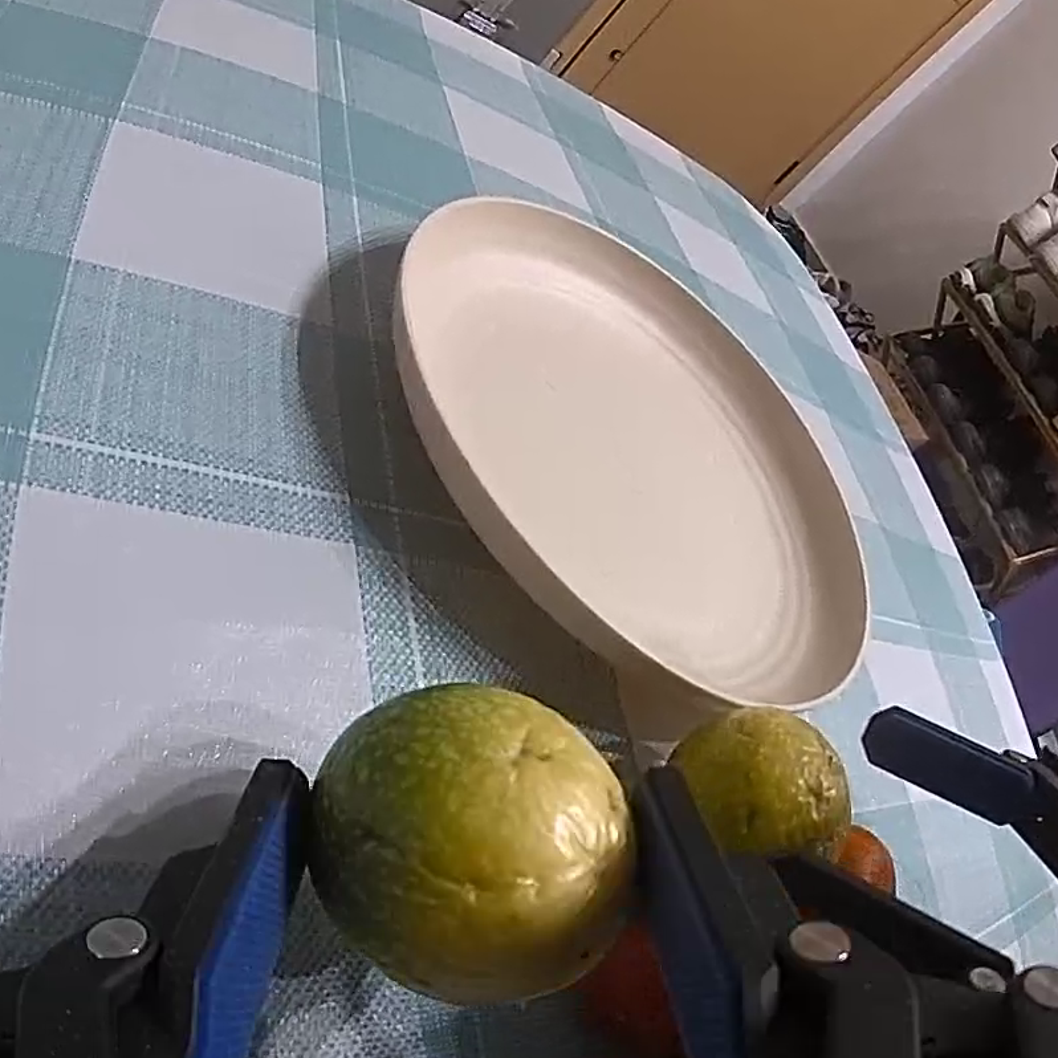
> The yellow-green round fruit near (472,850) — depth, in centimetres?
9.8 centimetres
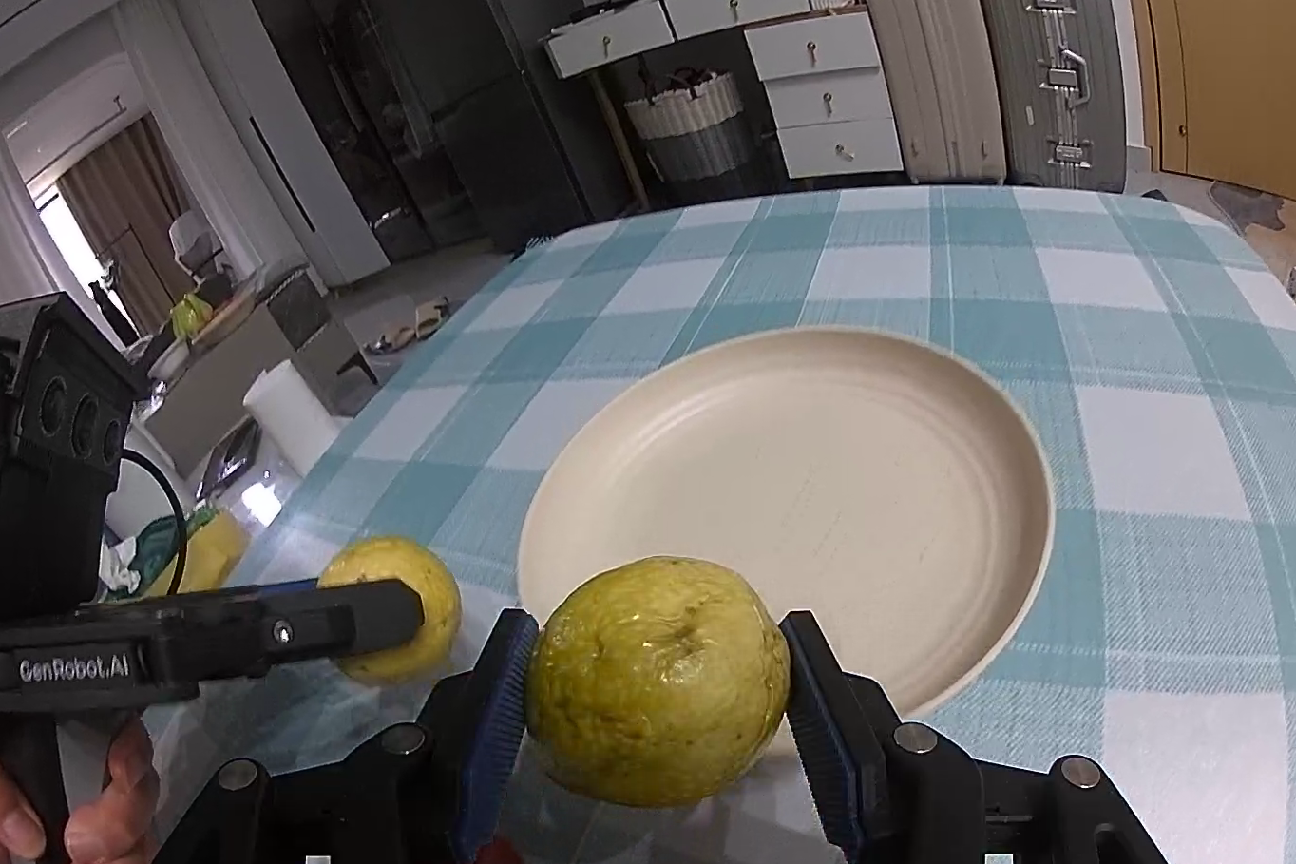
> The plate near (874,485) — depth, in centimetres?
21.4 centimetres
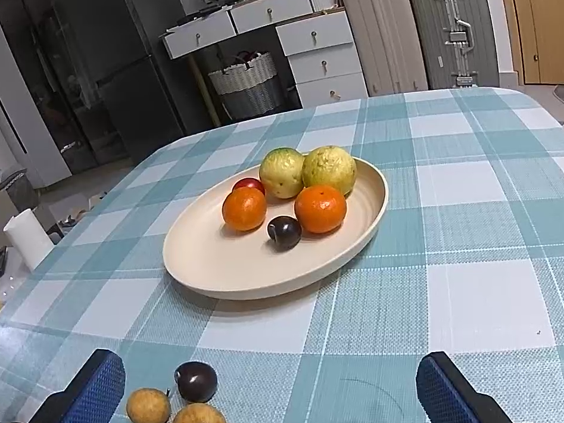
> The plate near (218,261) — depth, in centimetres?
30.9 centimetres
